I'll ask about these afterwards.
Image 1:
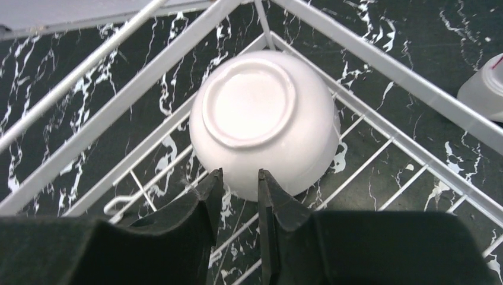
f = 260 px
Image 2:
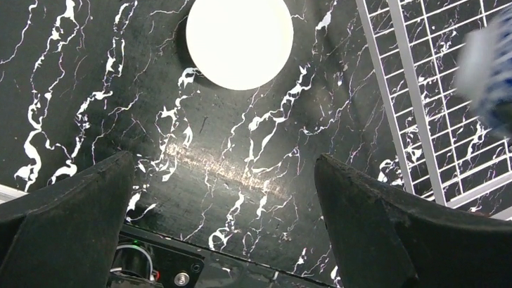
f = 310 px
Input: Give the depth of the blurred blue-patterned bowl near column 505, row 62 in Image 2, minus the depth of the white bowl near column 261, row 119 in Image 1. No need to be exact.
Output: 0.04 metres
